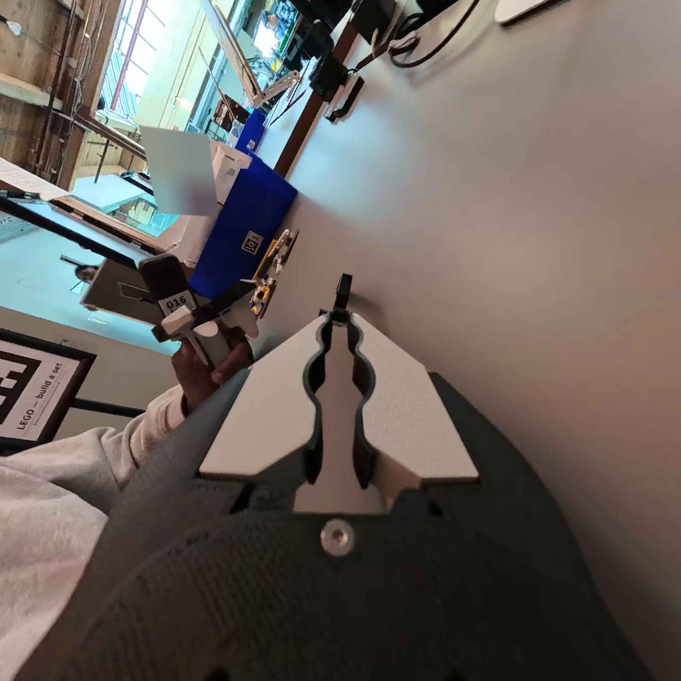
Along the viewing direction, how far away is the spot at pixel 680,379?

8.1 centimetres.

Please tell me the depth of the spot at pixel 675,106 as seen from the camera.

10.5 centimetres.

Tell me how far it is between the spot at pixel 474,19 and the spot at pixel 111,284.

453.6 centimetres.

